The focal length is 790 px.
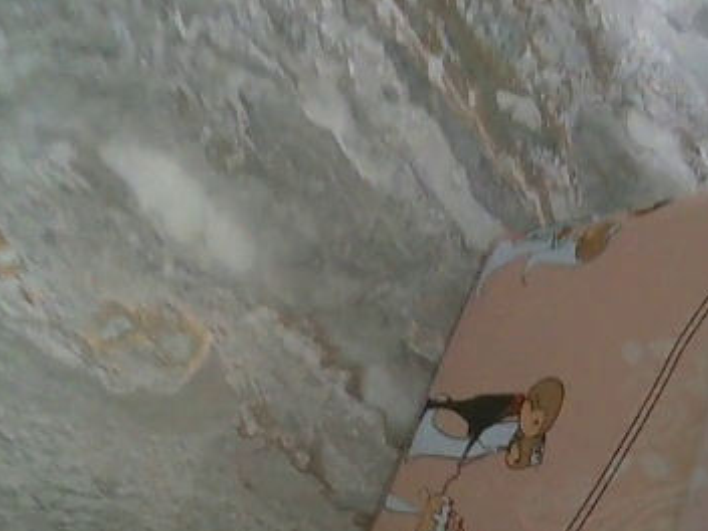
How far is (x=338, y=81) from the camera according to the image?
6.79 inches

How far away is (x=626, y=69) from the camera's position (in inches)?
9.43

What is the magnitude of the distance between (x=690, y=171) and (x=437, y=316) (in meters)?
0.12

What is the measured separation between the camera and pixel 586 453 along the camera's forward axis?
0.424 feet

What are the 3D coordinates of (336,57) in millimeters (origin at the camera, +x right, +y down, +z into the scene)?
(-4, -44, 173)

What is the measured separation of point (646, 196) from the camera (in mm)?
238

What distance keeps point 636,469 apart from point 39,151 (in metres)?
0.11

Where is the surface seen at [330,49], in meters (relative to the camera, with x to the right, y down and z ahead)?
(-0.005, -0.046, 0.172)

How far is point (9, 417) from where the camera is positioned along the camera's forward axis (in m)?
0.12

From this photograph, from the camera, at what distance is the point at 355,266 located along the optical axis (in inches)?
6.64

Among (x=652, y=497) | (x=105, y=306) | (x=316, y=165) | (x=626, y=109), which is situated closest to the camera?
(x=652, y=497)

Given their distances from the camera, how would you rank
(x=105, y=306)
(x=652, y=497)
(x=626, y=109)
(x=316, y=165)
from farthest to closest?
(x=626, y=109) > (x=316, y=165) > (x=105, y=306) > (x=652, y=497)

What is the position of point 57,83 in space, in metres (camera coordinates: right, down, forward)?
(-0.050, -0.030, 0.136)

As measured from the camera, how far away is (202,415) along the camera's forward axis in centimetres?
14.4

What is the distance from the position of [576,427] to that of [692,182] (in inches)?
5.98

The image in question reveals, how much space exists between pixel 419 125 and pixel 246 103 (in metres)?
0.04

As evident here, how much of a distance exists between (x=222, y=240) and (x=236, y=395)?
0.03 metres

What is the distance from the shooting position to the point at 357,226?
0.559 feet

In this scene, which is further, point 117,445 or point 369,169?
point 369,169

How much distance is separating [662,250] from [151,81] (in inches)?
3.87

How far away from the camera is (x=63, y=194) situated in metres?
0.13

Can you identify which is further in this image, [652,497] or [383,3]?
[383,3]

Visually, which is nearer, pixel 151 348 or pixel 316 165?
pixel 151 348
